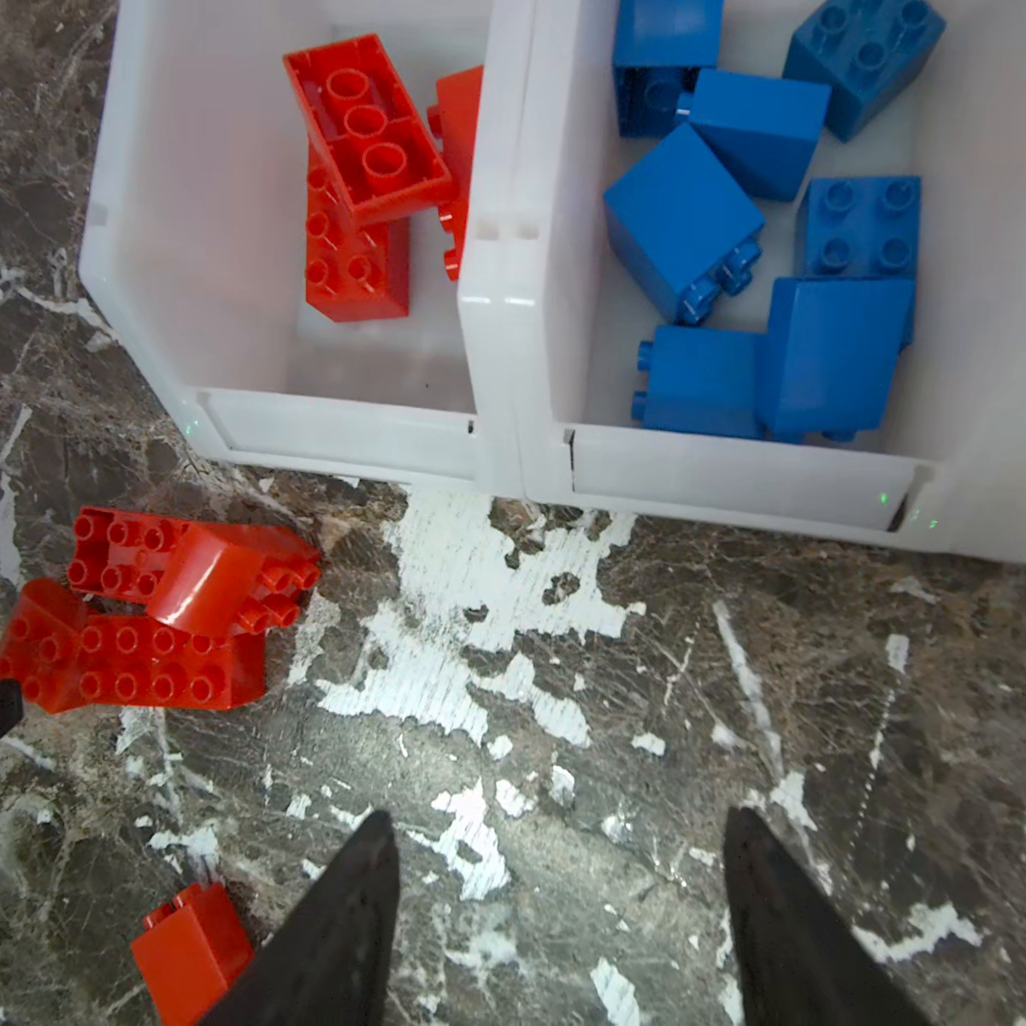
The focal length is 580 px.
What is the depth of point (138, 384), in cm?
24.6
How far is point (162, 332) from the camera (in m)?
0.173
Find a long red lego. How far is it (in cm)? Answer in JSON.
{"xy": [365, 126], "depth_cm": 18.2}
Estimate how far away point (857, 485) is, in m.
0.152
